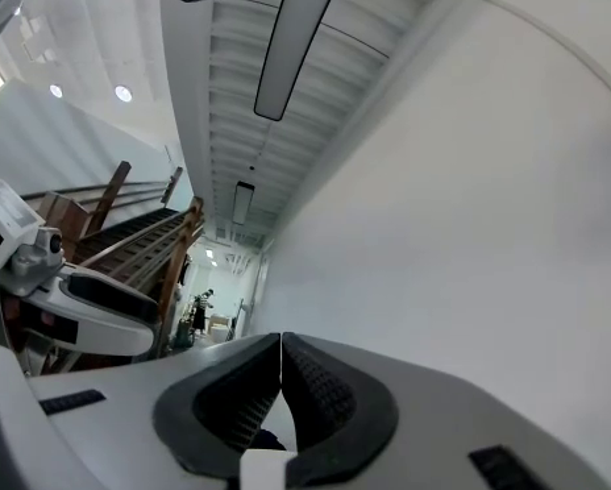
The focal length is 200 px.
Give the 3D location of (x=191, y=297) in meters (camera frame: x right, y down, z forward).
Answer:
(-2.151, 1.015, 3.342)

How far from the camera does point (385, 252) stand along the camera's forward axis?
69.2 cm

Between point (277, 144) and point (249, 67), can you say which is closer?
point (249, 67)

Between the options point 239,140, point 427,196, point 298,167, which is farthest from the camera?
point 298,167

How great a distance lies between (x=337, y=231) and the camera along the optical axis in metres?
1.108

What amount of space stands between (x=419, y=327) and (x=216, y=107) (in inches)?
77.50

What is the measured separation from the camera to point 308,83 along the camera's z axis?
115.4 centimetres

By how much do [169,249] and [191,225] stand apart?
478 millimetres

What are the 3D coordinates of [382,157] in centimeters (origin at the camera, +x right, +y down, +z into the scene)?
(35.7, -39.4, 83.7)

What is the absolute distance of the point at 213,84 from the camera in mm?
1170

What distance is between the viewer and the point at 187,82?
0.967 m

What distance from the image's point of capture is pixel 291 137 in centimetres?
166.4

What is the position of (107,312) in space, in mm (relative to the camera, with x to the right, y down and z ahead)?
(-132, 48, 92)

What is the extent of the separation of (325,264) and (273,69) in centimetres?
110.0

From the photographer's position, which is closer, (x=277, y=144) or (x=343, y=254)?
(x=343, y=254)

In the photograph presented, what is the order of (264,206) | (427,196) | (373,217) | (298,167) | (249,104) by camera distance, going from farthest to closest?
(264,206), (298,167), (249,104), (373,217), (427,196)

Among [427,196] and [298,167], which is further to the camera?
[298,167]

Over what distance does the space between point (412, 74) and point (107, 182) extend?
3.690 meters

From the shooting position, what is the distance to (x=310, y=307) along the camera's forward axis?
1175mm

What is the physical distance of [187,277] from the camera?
3311 millimetres

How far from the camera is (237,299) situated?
12.017 ft

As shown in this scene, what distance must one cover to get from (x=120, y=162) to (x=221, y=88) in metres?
2.371

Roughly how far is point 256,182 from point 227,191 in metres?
0.609
